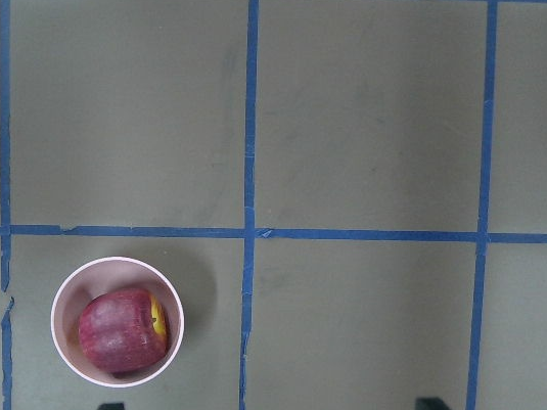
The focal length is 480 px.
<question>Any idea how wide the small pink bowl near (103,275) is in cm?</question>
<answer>around 11.9cm</answer>
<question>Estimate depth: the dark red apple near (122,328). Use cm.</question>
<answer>around 41.5cm</answer>
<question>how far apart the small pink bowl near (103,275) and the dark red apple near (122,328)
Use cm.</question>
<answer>around 7.3cm</answer>
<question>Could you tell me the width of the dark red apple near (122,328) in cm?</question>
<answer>around 7.7cm</answer>
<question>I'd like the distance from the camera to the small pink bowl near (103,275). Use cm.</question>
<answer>around 46.6cm</answer>
